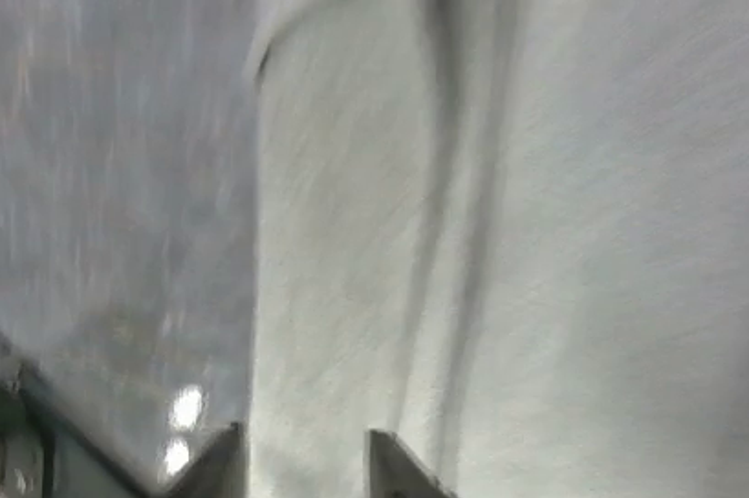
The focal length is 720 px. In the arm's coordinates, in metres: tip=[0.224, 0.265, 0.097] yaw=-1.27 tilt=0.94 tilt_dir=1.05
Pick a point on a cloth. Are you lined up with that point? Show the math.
Cloth: at (581, 143)
Going straight down, the gripper lands at: (511, 365)
Gap right in the image ≈ 0.016 m
Gap up in the image ≈ 0.063 m
Image right, in the arm's axes = (cos(yaw), sin(yaw)) = (cos(-1.27), sin(-1.27)) = (0.296, -0.955)
Image up, in the arm's axes = (-sin(yaw), cos(yaw)) = (0.955, 0.296)
Move = gap right × image right + gap up × image up = 0.016 × (0.296, -0.955) + 0.063 × (0.955, 0.296) = (0.065, 0.003) m
Goal = tip + move = (0.224, 0.265) + (0.065, 0.003) = (0.289, 0.268) m
Length of the move = √(0.065² + 0.003²) = 0.065 m
Lined up (within 0.02 m)? 0.065 ≥ 0.02, so no
